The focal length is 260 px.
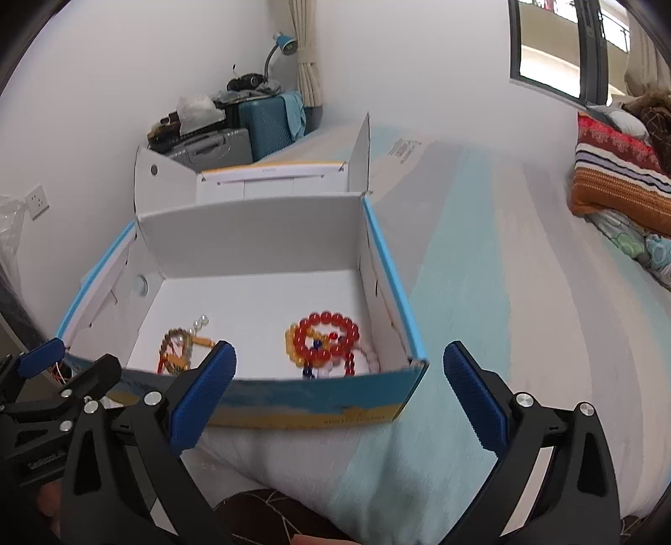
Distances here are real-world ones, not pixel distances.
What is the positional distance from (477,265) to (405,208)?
230 millimetres

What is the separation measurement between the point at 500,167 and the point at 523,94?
1.413 feet

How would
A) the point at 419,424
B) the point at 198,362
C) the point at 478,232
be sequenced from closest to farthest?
the point at 419,424 → the point at 198,362 → the point at 478,232

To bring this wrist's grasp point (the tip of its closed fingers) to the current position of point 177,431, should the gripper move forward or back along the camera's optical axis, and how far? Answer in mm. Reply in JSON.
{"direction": "back", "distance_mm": 77}

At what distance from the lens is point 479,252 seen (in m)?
0.43

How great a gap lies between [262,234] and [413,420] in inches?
11.26

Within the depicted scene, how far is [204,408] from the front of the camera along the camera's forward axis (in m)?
0.07

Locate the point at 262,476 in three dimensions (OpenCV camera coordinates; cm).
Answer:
(-7.5, 18.8, 17.6)

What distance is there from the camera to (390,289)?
0.20 metres

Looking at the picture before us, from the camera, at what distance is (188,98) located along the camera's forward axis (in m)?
0.68

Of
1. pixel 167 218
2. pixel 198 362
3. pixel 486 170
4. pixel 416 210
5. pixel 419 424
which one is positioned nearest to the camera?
pixel 419 424

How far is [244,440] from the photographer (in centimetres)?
19.8

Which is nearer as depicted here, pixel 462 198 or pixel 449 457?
pixel 449 457

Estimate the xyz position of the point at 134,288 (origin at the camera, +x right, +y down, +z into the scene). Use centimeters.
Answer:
(-29.7, 2.1, 28.0)

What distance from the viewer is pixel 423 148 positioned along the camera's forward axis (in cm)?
97.0

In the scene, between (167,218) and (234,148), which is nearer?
(167,218)

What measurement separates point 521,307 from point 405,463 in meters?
0.27

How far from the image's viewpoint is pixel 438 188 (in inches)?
26.78

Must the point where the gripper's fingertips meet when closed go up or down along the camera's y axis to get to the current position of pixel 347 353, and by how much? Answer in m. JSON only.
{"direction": "down", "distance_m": 0.047}

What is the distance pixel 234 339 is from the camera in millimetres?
283

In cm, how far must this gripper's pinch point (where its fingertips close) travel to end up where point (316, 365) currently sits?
14.2

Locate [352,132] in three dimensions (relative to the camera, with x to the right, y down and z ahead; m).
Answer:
(0.048, -0.667, 1.092)

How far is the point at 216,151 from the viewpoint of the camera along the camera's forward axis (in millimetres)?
797

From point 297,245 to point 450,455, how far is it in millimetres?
311

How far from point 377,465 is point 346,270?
0.27m

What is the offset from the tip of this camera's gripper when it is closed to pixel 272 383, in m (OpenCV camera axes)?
(-0.042, 0.027, 0.007)

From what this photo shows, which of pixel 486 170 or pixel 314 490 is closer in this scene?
pixel 314 490
